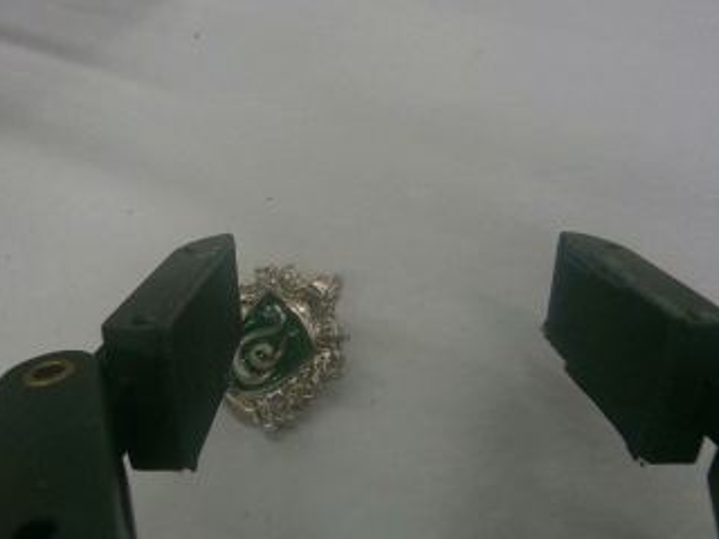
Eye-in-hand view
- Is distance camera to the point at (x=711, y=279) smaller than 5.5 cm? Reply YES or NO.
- NO
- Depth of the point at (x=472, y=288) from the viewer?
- 12.2 cm
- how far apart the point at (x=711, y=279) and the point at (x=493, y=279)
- 5.2 cm
